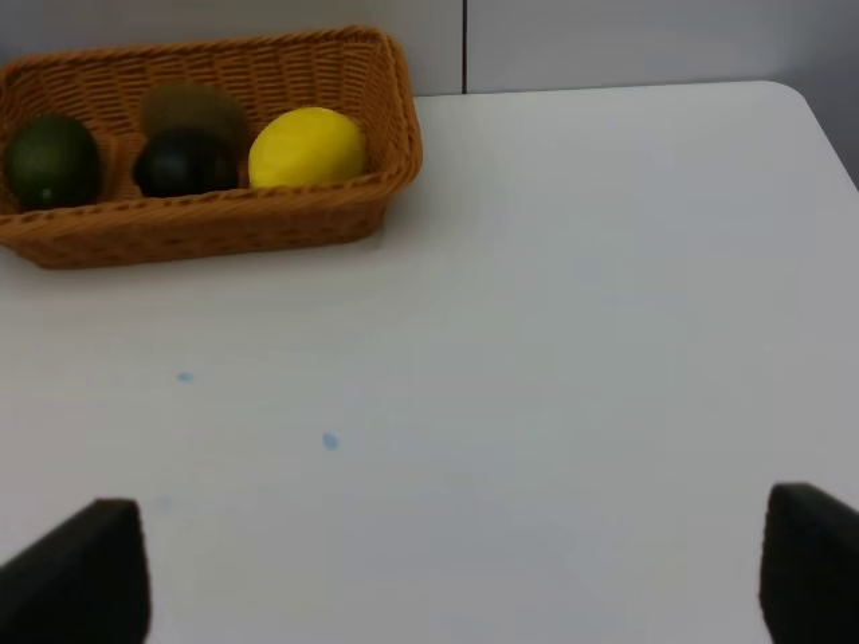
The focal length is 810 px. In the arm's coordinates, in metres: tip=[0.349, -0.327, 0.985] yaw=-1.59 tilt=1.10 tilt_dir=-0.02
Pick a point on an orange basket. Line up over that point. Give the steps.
Orange basket: pixel (200, 227)
Spot straight below the gripper: below the image
Offset right in the image ≈ -0.146 m
Offset up in the image ≈ 0.323 m
Image right, in the arm's axes = (cos(yaw), sin(yaw)) = (cos(-1.59), sin(-1.59)) = (-0.019, -1.000)
Image up, in the arm's axes = (-sin(yaw), cos(yaw)) = (1.000, -0.019)
Move = offset right * image right + offset up * image up = -0.146 * (-0.019, -1.000) + 0.323 * (1.000, -0.019) = (0.326, 0.140) m
New position = tip + move = (0.349, -0.327) + (0.326, 0.140) = (0.675, -0.187) m
Length of the move = sqrt(0.326^2 + 0.140^2) = 0.355 m
Lined up before moving (within 0.02 m)? 0.355 >= 0.02, so no
